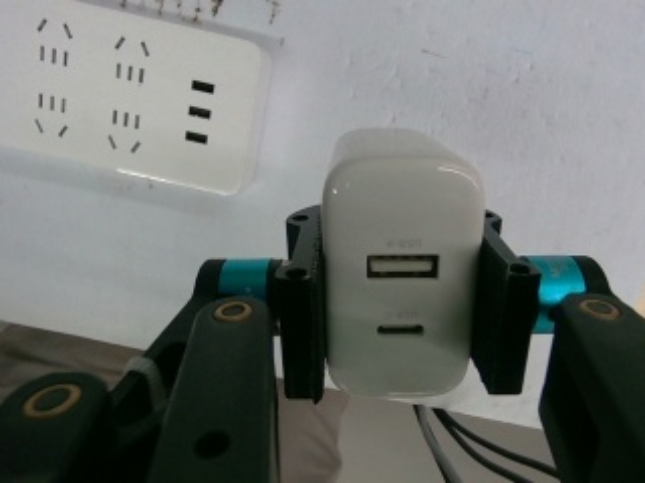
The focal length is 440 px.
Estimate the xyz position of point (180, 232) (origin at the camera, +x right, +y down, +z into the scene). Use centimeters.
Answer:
(-9.4, -0.6, 29.8)

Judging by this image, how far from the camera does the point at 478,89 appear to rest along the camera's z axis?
0.260 metres

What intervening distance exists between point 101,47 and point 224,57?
6.7cm

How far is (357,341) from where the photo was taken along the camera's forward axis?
9.7cm

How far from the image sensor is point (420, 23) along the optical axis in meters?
0.253

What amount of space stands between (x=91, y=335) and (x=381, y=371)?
288mm

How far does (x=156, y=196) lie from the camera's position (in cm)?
29.2

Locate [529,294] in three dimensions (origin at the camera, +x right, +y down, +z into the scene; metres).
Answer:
(0.039, 0.010, 0.081)

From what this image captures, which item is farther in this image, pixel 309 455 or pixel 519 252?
pixel 309 455

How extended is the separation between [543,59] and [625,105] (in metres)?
0.060

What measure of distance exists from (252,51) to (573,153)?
20.3cm

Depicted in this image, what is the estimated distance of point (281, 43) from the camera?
0.262 metres

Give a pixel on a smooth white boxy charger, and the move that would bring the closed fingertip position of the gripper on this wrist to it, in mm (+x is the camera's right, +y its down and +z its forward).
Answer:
(404, 272), offset (2, 0, -20)

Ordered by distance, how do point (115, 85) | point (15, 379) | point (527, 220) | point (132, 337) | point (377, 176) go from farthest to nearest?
point (15, 379)
point (132, 337)
point (527, 220)
point (115, 85)
point (377, 176)

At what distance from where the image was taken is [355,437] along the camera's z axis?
1.061 meters

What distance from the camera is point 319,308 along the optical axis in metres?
0.088

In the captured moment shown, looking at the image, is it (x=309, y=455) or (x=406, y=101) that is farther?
(x=309, y=455)

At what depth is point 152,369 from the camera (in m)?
0.072
